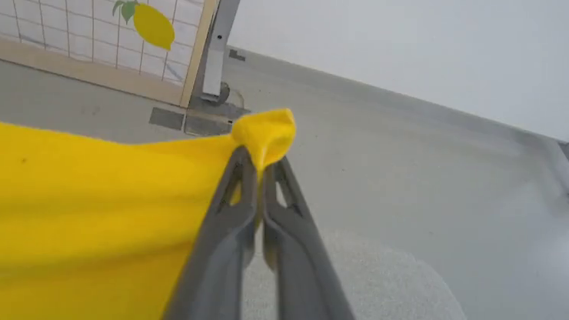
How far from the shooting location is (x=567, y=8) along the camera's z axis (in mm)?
887

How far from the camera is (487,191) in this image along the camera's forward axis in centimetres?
113.9

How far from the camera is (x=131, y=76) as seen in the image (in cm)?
79.5

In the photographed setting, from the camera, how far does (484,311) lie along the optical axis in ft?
2.98

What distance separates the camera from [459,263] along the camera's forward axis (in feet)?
3.14

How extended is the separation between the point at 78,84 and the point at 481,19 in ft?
3.12

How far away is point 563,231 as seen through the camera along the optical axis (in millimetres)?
1153

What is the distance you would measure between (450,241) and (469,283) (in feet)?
0.32

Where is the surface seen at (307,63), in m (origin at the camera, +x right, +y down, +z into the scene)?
(0.064, -0.259, 1.010)

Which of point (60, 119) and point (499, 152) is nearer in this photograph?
point (60, 119)

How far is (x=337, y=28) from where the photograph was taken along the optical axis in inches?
36.32

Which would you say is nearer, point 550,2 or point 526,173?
point 550,2

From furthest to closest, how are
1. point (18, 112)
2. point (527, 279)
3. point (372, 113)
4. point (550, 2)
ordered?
point (372, 113) > point (527, 279) > point (550, 2) > point (18, 112)

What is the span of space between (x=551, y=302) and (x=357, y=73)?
0.72 m

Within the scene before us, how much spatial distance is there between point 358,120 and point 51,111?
800mm

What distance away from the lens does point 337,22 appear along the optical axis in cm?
91.1

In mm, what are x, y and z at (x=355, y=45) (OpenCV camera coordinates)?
(181, -292, 962)

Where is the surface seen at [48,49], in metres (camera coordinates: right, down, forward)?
(-0.494, -0.230, 0.731)

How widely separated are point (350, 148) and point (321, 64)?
0.783 ft

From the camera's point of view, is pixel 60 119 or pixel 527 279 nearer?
pixel 60 119

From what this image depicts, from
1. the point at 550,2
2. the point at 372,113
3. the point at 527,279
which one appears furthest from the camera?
the point at 372,113

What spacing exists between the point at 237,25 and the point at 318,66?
25.0cm

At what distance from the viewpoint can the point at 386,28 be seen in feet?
3.04
